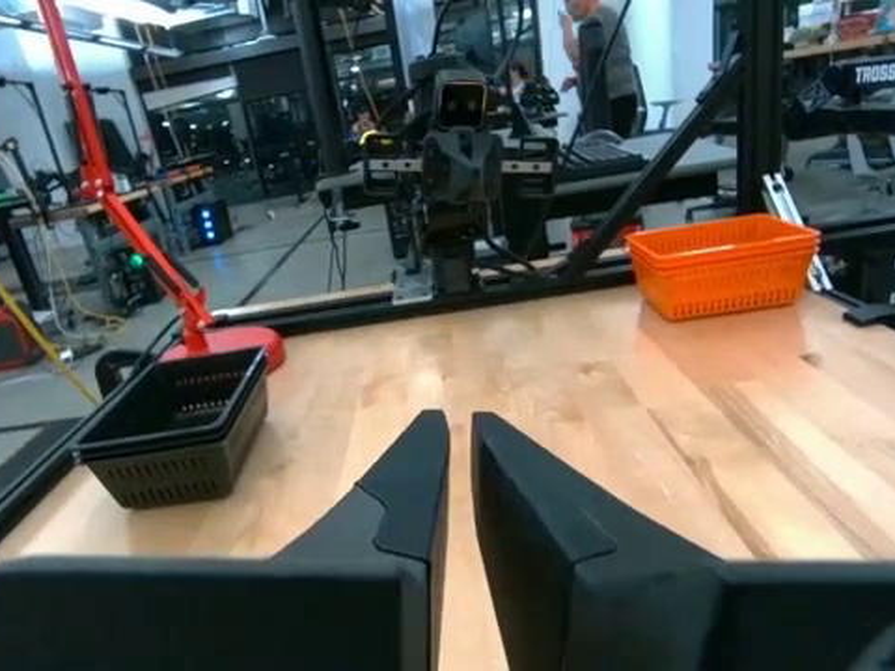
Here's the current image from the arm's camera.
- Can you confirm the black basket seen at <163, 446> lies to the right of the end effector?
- no
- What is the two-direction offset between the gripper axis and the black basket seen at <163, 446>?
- left: 176 millimetres; down: 158 millimetres
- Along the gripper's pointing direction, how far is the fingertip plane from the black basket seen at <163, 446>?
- 275 millimetres
